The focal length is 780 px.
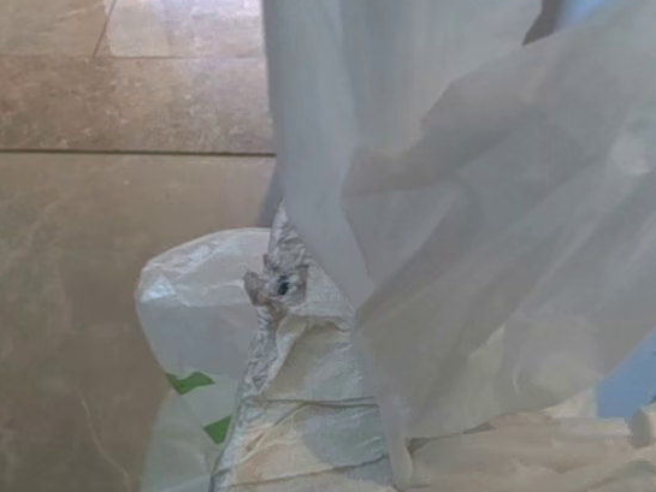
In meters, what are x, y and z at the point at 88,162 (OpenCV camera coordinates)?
(-0.346, -0.119, 1.112)

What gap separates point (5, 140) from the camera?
1141 millimetres

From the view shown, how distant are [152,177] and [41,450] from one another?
1.403 feet

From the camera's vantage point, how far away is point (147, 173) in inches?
43.29

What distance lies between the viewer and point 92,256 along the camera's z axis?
0.989 meters

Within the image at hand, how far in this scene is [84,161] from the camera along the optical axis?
1116 mm

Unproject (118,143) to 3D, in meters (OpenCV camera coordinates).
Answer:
(-0.311, -0.150, 1.144)

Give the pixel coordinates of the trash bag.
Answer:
[514, 160]

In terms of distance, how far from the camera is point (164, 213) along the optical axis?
3.432ft

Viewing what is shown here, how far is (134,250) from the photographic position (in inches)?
39.45

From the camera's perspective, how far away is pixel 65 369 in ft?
2.858

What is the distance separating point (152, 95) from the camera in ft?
4.025
